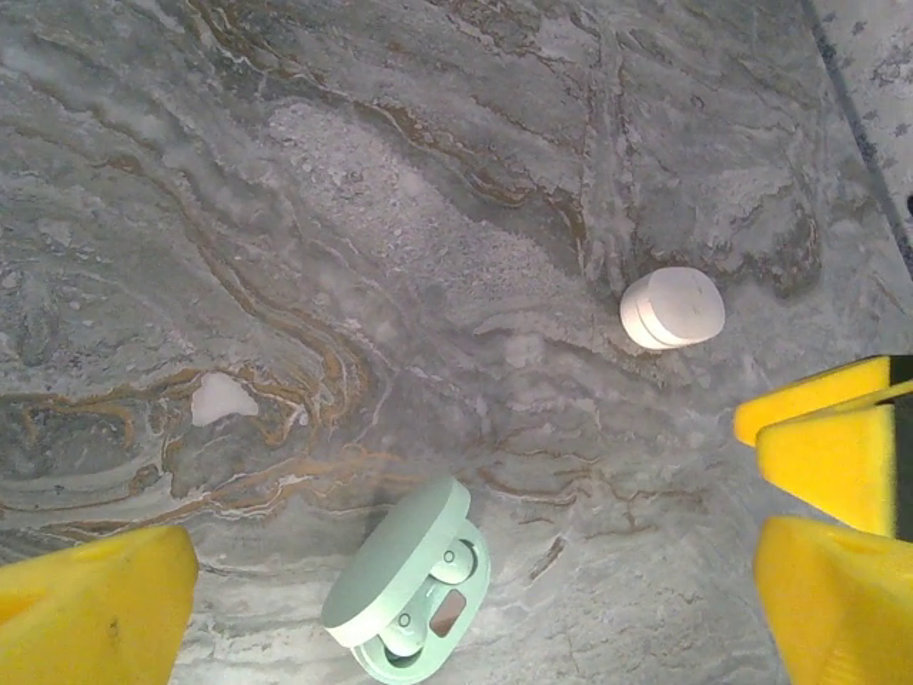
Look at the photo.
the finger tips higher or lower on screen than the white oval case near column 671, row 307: Lower
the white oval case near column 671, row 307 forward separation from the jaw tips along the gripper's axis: 8 inches
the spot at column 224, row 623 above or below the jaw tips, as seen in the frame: Below
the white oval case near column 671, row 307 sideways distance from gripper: Right 4 inches
